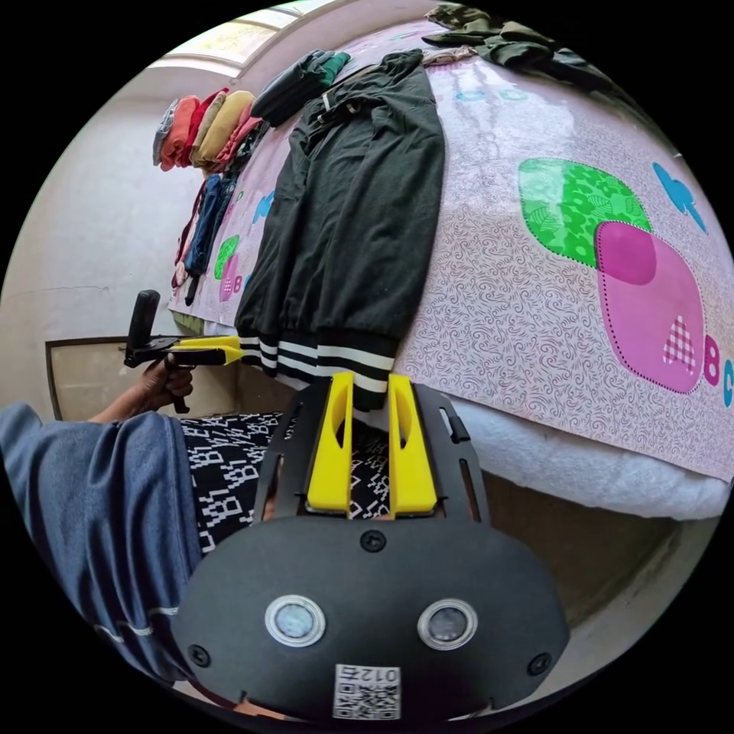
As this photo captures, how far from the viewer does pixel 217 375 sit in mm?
2268

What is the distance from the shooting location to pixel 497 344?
15.0 cm

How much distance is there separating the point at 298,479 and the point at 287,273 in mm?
297

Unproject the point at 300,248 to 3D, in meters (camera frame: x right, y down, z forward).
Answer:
(-0.098, -0.188, 0.279)

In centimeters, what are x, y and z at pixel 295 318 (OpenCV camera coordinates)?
(-9.2, -7.3, 26.7)

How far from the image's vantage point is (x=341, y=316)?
20.9cm

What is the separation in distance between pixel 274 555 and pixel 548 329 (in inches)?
7.74

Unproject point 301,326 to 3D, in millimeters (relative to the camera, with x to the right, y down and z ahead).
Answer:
(-80, -61, 258)

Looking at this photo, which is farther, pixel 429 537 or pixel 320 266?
pixel 320 266

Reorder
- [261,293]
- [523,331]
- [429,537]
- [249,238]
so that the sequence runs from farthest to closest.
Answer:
[249,238] → [261,293] → [523,331] → [429,537]

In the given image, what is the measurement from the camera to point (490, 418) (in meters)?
0.153

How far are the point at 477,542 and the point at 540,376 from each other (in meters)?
0.138

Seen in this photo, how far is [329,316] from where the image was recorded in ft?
0.714

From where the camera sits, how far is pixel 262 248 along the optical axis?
34.0 cm

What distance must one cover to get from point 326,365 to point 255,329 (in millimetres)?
158

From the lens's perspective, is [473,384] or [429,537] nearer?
[429,537]

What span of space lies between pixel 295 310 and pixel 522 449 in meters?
0.290

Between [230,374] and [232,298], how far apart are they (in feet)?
7.816

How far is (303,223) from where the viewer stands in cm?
27.7

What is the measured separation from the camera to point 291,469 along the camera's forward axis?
0.067 metres

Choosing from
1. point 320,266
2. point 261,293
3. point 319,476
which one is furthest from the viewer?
point 261,293

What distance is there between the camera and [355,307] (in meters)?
0.204

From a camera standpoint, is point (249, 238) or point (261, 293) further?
point (249, 238)
